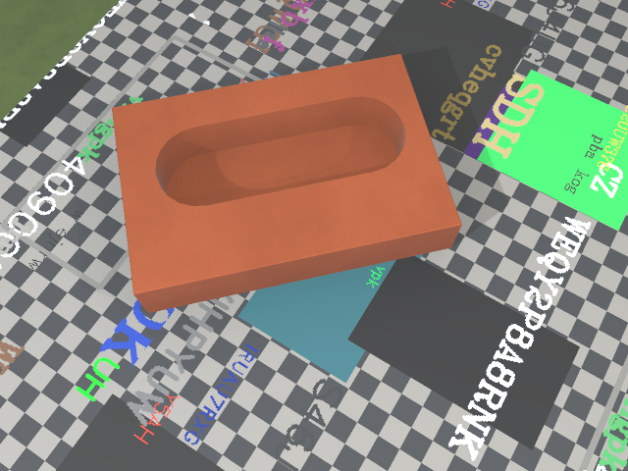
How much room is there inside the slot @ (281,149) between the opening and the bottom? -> 0.025 metres
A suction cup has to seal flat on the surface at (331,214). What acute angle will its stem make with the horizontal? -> 90°
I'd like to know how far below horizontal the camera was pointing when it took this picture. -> 66°
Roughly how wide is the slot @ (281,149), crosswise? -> 0.045 metres
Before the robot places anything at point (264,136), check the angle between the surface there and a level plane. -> 89°
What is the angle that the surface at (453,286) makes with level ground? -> 0°
